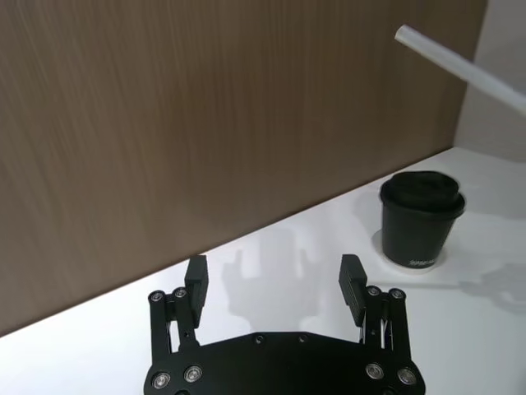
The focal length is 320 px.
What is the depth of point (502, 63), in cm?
61.8
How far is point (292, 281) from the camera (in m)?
0.382
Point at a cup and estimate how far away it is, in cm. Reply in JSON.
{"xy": [419, 218], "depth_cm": 33.4}
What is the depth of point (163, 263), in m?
0.414
